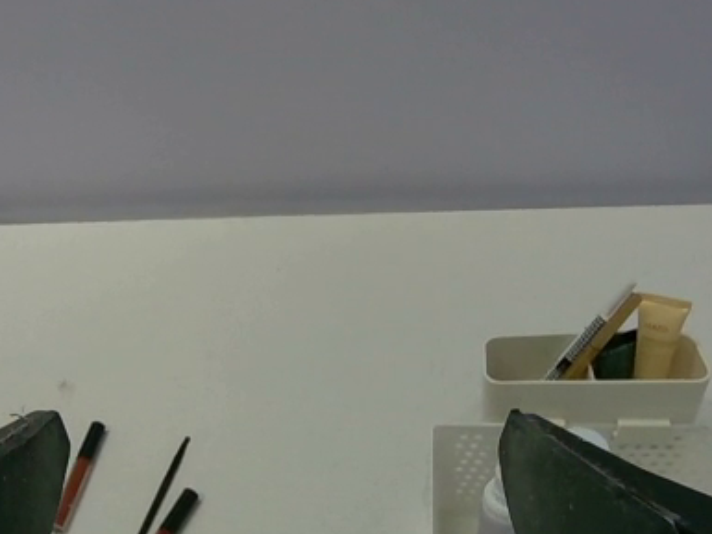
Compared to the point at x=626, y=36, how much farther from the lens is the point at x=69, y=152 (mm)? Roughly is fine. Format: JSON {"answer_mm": 149}
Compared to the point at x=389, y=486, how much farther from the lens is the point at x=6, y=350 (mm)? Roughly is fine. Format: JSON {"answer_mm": 158}
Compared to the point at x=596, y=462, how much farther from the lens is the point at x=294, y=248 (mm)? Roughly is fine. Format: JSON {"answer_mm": 671}
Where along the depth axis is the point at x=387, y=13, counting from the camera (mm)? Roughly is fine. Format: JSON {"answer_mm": 697}
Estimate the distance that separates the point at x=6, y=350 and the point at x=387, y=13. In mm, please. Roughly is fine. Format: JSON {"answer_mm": 497}
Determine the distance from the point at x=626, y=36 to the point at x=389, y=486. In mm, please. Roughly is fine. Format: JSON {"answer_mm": 451}
